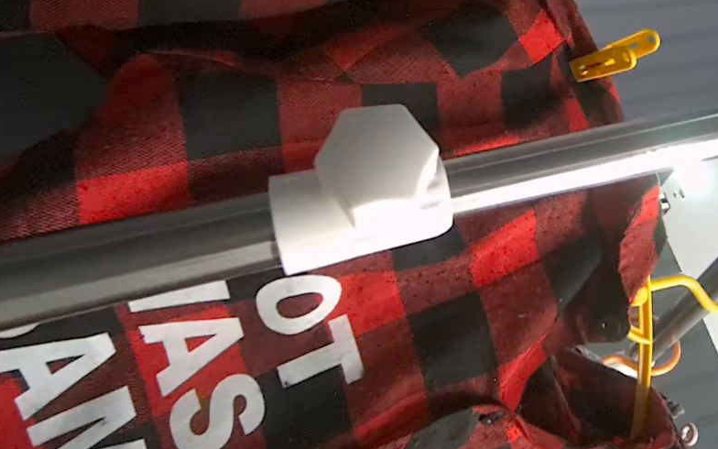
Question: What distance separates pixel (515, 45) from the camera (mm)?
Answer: approximately 306 mm

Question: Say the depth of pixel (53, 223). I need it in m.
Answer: approximately 0.266 m

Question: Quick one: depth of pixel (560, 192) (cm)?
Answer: approximately 19.5 cm

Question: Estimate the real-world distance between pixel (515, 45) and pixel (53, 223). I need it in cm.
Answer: approximately 20.7 cm

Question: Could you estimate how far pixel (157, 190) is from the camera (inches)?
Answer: approximately 10.9 in

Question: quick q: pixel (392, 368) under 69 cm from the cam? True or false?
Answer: true

